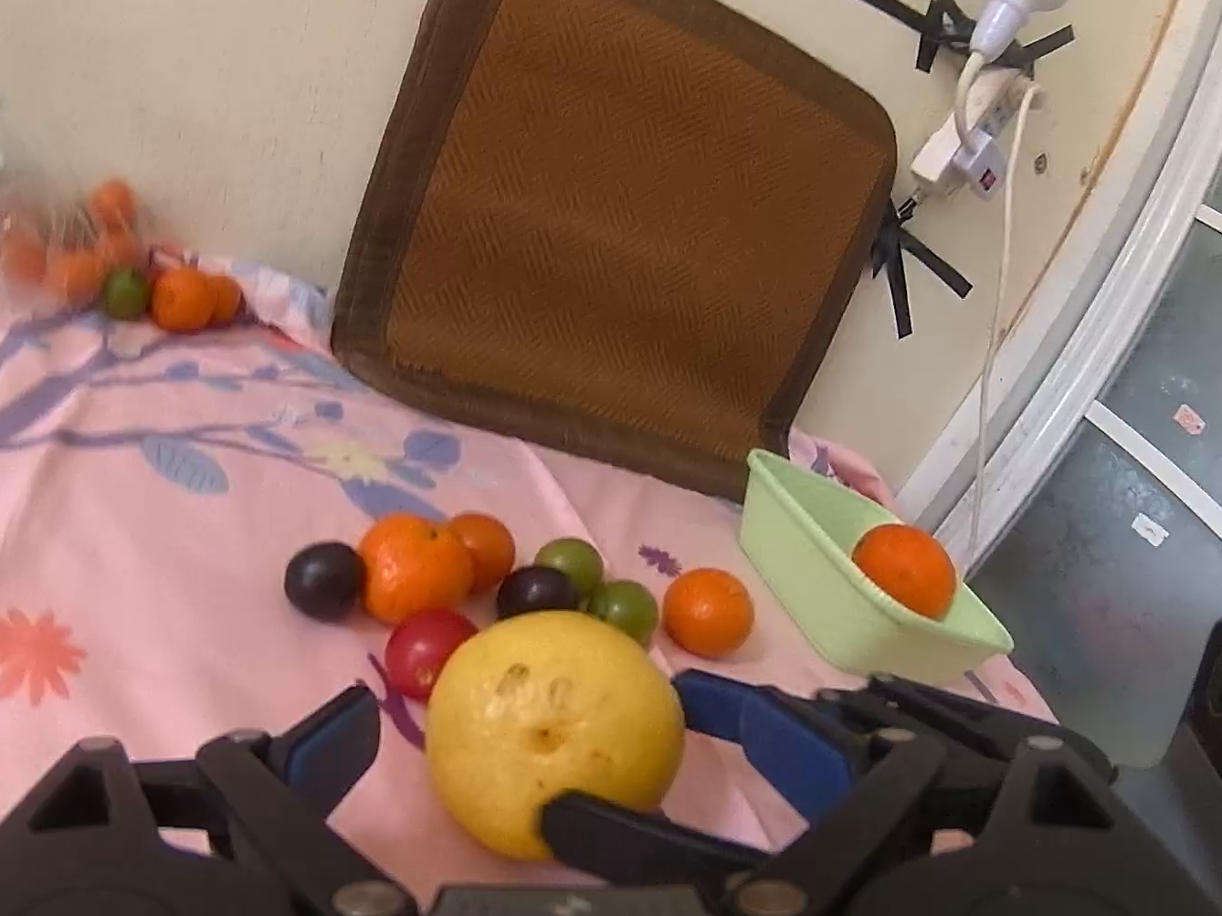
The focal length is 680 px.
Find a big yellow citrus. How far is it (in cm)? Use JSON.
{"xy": [554, 732], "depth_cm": 14.7}
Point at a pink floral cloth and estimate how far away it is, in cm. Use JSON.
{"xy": [98, 550], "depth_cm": 17.4}
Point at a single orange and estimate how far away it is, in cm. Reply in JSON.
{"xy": [906, 571], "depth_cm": 39.4}
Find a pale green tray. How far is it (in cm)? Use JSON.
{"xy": [828, 568], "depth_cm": 33.7}
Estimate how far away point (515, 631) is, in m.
0.16
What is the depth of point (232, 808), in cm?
7.3
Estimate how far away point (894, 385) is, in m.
0.63
